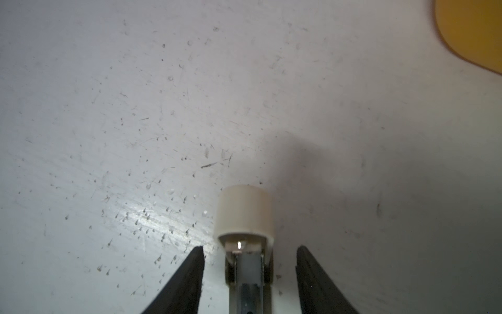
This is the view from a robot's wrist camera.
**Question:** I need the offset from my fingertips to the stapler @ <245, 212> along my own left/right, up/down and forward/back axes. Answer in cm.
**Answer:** left: 0.1 cm, up: 4.5 cm, back: 1.7 cm

